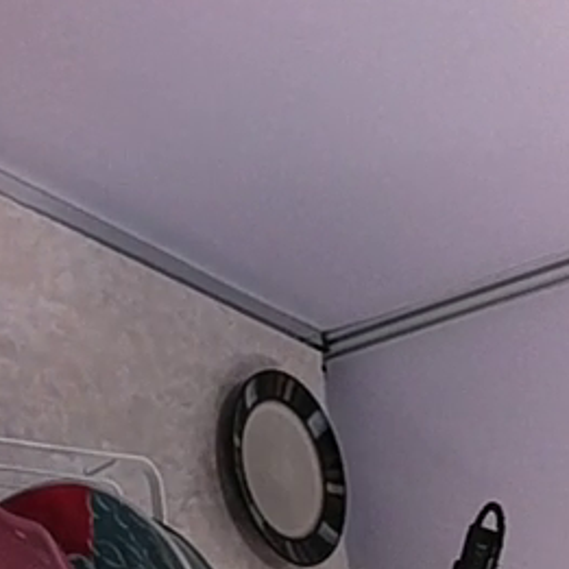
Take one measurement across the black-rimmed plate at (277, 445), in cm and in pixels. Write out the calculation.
True size ~ 21.8 cm
Opposite edges: (258, 372), (306, 565)
Apparent size = sqrt((306 - 258)**2 + (565 - 372)**2) = 199 px
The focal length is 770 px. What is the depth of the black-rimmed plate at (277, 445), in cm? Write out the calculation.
Depth = focal length * true size / apparent size = 770 * 21.8 / 199 = 84.4 cm
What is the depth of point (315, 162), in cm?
70.6
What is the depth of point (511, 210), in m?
0.828
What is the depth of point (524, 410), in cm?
95.9
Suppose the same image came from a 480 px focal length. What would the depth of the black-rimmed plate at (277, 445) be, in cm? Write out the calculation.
Depth = focal length * true size / apparent size = 480 * 21.8 / 199 = 52.6 cm
